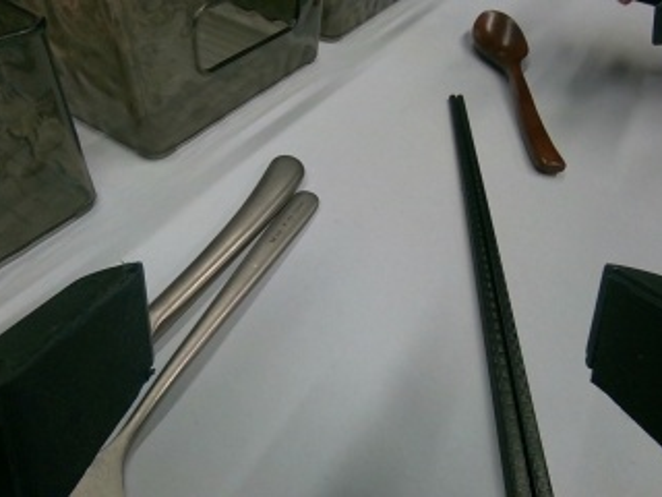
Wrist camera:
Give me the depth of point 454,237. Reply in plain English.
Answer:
About 8.2 in.
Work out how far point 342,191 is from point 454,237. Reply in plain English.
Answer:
Estimated: 2.3 in.
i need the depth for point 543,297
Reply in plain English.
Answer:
I'd say 7.5 in.
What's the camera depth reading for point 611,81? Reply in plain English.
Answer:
That's 13.0 in.
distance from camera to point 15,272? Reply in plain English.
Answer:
It's 6.7 in away.
